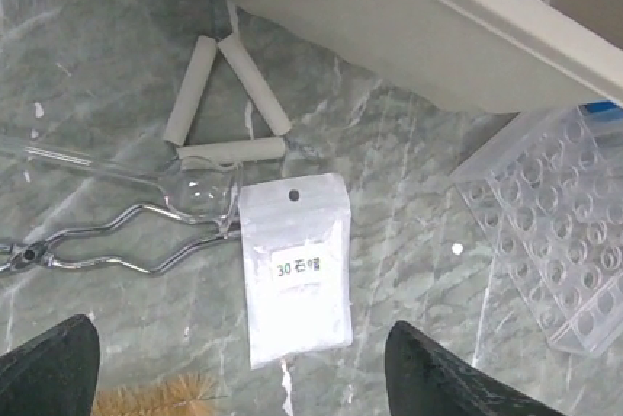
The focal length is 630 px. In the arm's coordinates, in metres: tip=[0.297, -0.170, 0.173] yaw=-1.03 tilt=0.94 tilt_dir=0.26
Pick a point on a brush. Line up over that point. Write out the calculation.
Brush: at (141, 412)
Spot straight below the gripper: (132, 290)
Offset right in the picture ~ 0.002 m
Offset up in the picture ~ -0.056 m
Picture right, in the arm's axes = (cos(yaw), sin(yaw)) = (cos(-1.03), sin(-1.03)) = (0.515, -0.857)
Picture up, in the arm's axes = (-sin(yaw), cos(yaw)) = (0.857, 0.515)
Move = offset right * picture right + offset up * picture up = 0.002 * (0.515, -0.857) + (-0.056) * (0.857, 0.515) = (-0.047, -0.031) m
Goal = tip + move = (0.297, -0.170) + (-0.047, -0.031) = (0.250, -0.201) m
Distance to move = sqrt((-0.047)**2 + (-0.031)**2) = 0.056 m
Lined up before moving (within 0.02 m)? 0.056 >= 0.02, so no
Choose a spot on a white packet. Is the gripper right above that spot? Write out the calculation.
White packet: at (295, 214)
Spot straight below the gripper: (132, 290)
Offset right in the picture ~ 0.075 m
Offset up in the picture ~ 0.038 m
Picture right, in the arm's axes = (cos(yaw), sin(yaw)) = (cos(-1.03), sin(-1.03)) = (0.515, -0.857)
Picture up, in the arm's axes = (-sin(yaw), cos(yaw)) = (0.857, 0.515)
Move = offset right * picture right + offset up * picture up = 0.075 * (0.515, -0.857) + 0.038 * (0.857, 0.515) = (0.071, -0.045) m
Goal = tip + move = (0.297, -0.170) + (0.071, -0.045) = (0.368, -0.215) m
Distance to move = sqrt(0.071**2 + (-0.045)**2) = 0.084 m
Lined up (within 0.02 m)? 0.084 >= 0.02, so no
